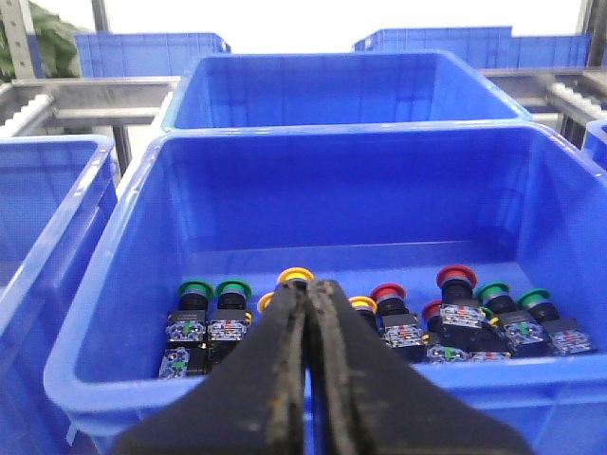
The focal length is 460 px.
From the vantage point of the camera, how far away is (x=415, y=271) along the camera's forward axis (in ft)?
1.809

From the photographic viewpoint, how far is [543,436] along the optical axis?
0.290 meters

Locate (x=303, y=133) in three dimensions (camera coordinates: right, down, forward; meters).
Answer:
(0.000, -0.079, 0.501)

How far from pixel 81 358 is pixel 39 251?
10.7cm

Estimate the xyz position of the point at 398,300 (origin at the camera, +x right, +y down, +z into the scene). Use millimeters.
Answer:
(97, 96, 478)

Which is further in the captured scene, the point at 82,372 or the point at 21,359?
the point at 21,359

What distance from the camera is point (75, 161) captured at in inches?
19.48

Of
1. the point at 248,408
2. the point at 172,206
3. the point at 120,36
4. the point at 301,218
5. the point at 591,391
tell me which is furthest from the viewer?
the point at 120,36

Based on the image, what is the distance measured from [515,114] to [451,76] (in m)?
0.213

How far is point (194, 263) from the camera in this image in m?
0.556

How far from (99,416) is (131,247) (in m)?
0.144

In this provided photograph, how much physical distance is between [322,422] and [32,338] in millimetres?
303

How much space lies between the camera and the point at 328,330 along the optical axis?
0.090m

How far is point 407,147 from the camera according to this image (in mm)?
517

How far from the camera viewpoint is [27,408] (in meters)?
0.311

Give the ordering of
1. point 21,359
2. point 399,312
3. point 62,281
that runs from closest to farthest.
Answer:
1. point 21,359
2. point 62,281
3. point 399,312

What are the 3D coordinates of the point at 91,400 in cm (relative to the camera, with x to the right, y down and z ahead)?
(-10.7, 9.8, 23.6)

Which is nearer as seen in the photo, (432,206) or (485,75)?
(432,206)

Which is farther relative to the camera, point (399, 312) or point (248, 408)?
point (399, 312)

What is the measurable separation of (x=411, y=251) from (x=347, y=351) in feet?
1.691

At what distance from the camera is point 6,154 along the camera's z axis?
48.5 cm

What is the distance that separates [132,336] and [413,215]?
350 millimetres

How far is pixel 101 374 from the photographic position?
29.4 centimetres
